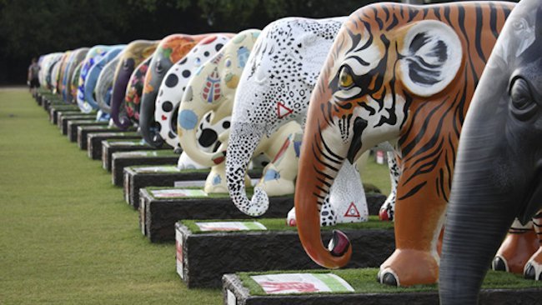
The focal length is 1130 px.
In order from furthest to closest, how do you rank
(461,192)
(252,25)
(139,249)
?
(252,25) > (139,249) > (461,192)

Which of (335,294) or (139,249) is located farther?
(139,249)

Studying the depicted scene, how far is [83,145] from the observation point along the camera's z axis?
16656mm

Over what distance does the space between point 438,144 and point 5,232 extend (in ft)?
15.8

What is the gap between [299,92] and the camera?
6.17m

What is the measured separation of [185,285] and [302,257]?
68 cm

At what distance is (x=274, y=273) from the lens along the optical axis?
5074mm

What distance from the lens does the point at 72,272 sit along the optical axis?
684cm

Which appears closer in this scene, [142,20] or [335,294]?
[335,294]

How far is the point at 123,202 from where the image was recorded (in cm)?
1032

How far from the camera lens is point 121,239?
8125mm

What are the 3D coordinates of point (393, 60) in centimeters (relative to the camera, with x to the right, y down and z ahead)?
(51, -38, 471)

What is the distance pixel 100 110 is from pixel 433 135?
1400 centimetres

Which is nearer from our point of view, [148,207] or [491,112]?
[491,112]

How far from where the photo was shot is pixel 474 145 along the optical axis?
2.62 metres

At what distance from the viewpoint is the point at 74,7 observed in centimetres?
4884

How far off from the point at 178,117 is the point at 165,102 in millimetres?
1078

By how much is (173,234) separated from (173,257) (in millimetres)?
594

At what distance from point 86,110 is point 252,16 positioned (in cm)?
2765

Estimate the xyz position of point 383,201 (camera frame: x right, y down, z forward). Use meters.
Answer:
(0.78, 0.34, 7.84)

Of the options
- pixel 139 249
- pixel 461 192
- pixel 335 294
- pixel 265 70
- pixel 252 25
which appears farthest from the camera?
pixel 252 25

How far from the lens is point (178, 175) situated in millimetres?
9258

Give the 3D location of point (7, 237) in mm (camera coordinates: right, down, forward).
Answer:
(-1939, 628, 8305)
